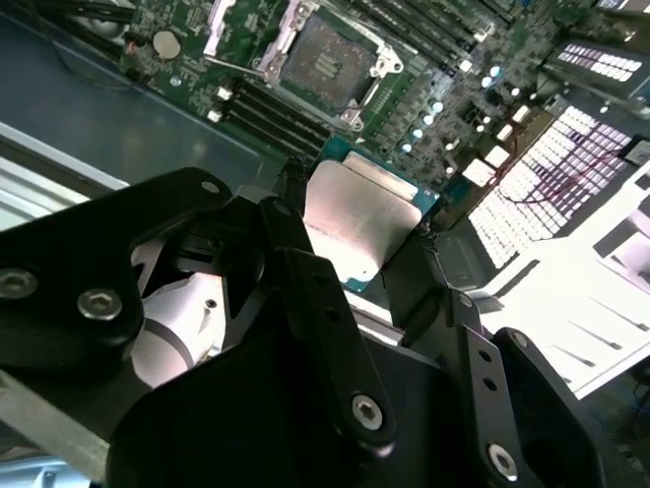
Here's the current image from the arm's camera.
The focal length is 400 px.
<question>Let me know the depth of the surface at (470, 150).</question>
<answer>That's 347 millimeters.</answer>
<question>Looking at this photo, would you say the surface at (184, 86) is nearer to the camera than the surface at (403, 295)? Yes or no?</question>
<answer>No.</answer>
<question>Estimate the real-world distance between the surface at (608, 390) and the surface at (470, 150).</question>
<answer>2093 millimeters or so.</answer>
